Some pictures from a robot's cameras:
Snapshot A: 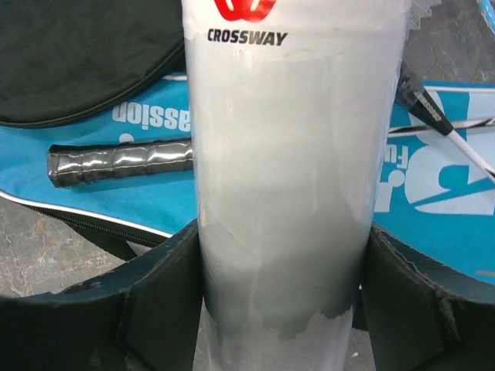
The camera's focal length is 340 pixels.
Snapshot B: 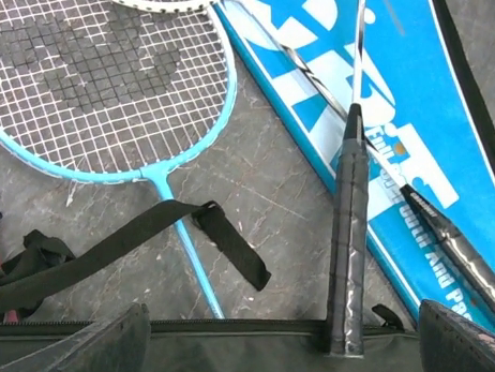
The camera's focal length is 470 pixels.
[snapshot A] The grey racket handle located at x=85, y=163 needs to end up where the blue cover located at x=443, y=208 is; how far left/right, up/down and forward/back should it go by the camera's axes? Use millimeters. 261 millimeters right, 33 millimeters down, 48 millimeters forward
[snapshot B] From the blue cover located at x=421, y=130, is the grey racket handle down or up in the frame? down
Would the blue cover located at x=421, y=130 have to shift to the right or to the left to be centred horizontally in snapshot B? left
